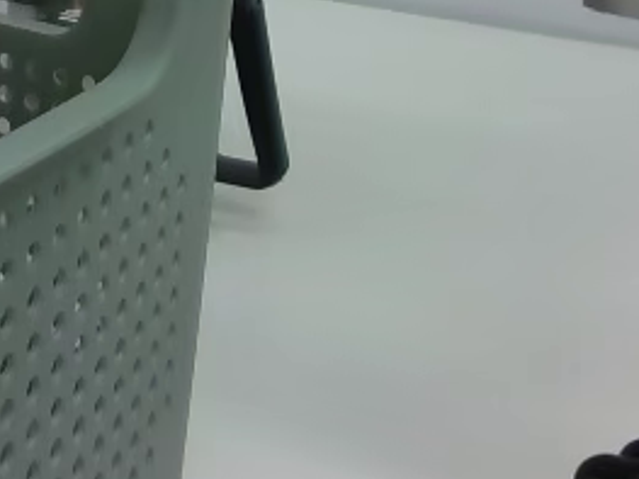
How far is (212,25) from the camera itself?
1.122 ft

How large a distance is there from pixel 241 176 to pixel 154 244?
27.3 cm

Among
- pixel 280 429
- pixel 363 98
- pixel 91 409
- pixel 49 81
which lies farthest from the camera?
pixel 363 98

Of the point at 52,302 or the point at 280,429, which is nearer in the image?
the point at 52,302

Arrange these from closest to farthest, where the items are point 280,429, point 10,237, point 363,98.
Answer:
point 10,237, point 280,429, point 363,98

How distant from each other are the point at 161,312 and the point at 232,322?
182 mm

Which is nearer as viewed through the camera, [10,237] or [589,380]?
[10,237]

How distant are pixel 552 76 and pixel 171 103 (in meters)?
0.535

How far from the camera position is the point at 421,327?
0.552 meters

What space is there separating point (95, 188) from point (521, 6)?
2.163 feet

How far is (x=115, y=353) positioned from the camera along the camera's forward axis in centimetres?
33.9

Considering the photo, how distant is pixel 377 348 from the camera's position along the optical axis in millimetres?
534

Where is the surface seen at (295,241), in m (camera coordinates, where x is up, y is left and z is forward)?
(-0.001, 0.010, 0.608)

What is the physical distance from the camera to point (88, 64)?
414 mm

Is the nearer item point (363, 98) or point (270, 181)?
point (270, 181)

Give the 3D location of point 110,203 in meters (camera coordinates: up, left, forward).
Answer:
(0.008, 0.044, 0.313)

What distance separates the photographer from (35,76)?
0.423m

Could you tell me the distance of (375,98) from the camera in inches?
30.71

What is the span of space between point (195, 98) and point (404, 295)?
24.2 centimetres

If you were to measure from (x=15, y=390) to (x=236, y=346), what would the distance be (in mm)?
236

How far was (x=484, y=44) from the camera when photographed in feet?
2.892

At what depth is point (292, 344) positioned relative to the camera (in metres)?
0.531

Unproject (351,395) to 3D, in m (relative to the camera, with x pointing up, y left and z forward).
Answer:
(-0.052, -0.010, 0.504)
